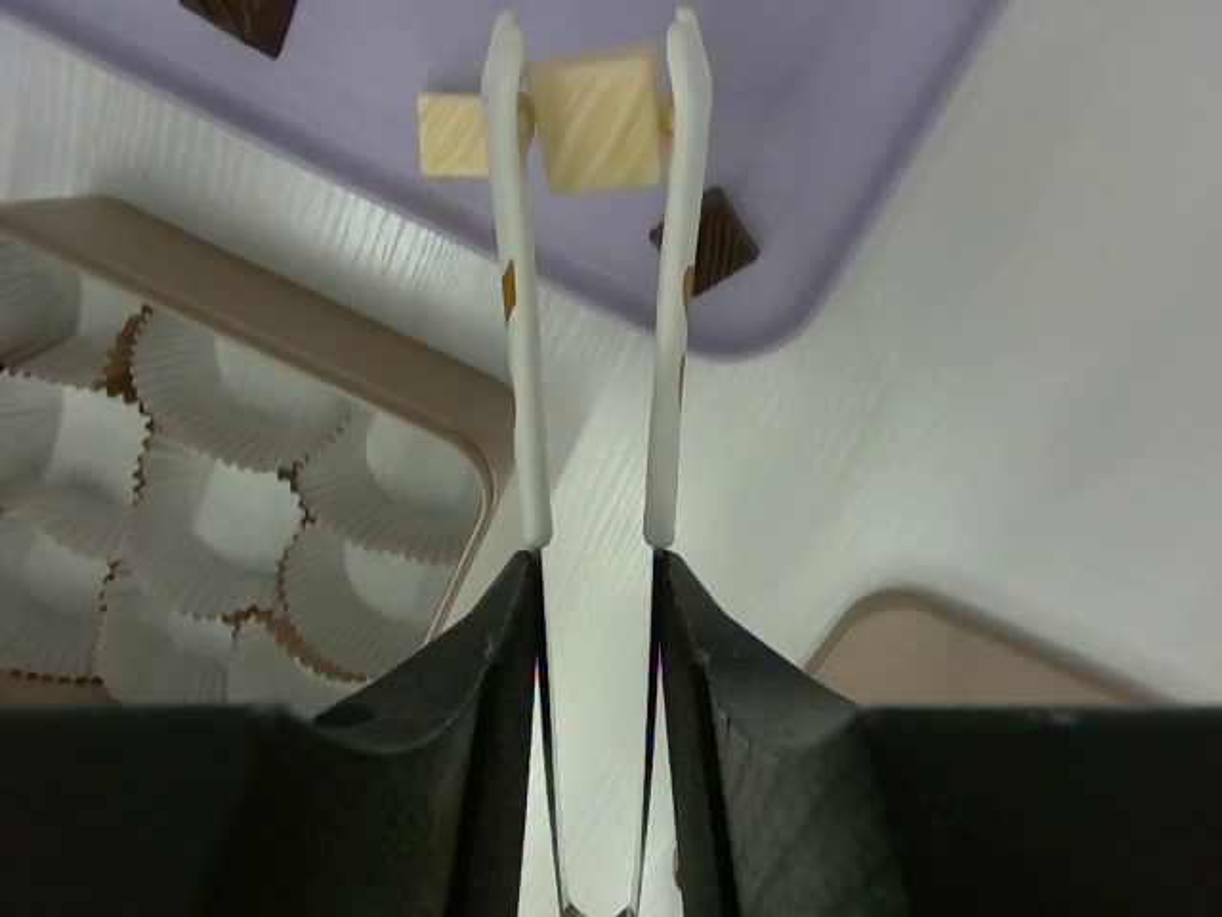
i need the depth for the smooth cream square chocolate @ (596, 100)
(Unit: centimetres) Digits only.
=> 13.3
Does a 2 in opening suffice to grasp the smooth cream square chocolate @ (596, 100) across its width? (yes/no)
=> Yes
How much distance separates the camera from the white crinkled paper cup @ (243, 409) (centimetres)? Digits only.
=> 27.6
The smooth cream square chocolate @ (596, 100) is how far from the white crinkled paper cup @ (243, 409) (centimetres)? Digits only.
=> 20.1
